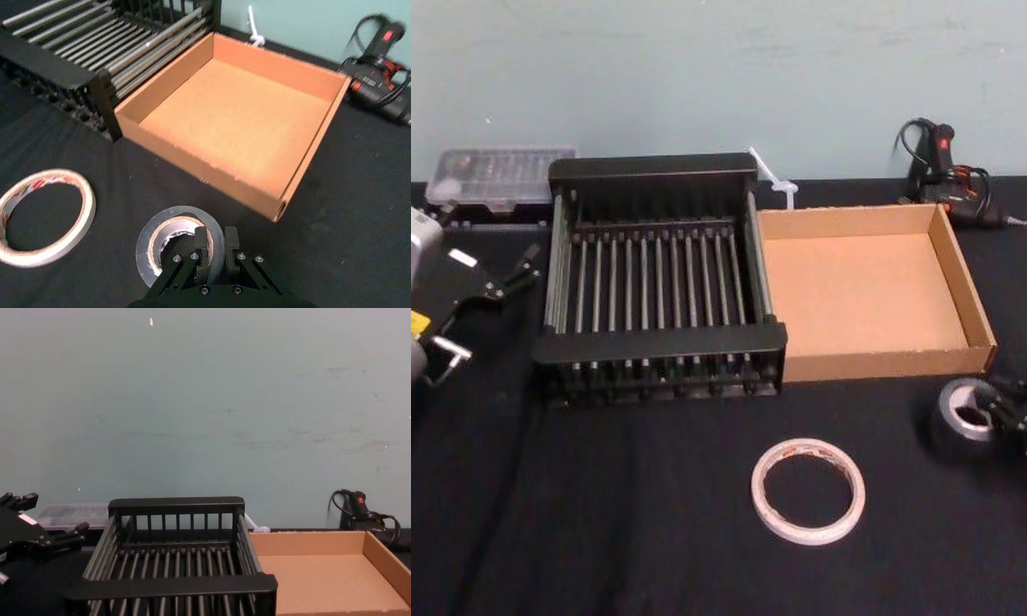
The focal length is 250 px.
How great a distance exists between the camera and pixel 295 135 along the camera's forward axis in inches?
11.70

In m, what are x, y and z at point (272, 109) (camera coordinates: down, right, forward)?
(-0.061, 0.084, 0.323)

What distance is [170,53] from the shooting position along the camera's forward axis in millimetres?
317

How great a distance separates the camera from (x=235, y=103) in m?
0.331

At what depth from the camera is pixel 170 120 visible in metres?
0.313

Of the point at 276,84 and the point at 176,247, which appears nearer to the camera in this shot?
the point at 176,247

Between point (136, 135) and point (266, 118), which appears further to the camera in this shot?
point (266, 118)

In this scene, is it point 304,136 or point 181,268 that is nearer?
point 181,268

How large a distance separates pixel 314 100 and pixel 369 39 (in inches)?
5.06

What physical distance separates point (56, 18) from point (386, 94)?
1.511 ft

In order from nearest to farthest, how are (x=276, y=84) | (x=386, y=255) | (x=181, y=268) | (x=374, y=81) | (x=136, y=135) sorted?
(x=181, y=268)
(x=386, y=255)
(x=136, y=135)
(x=374, y=81)
(x=276, y=84)

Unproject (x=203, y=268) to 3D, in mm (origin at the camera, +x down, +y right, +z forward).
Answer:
(66, -2, 149)

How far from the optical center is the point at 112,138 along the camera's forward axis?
11.26 inches

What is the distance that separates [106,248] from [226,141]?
0.540 ft

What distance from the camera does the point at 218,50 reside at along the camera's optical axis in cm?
38.1

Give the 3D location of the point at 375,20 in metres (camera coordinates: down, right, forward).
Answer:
(-0.186, 0.227, 0.338)

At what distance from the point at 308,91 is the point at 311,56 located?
10.2cm

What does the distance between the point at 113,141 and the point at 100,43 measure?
219mm

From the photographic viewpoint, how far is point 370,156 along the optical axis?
0.278 m

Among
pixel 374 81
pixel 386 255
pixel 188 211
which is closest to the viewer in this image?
pixel 188 211

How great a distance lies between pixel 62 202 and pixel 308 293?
0.237 metres

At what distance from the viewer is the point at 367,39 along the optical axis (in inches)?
14.03

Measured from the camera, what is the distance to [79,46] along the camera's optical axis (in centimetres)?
40.1
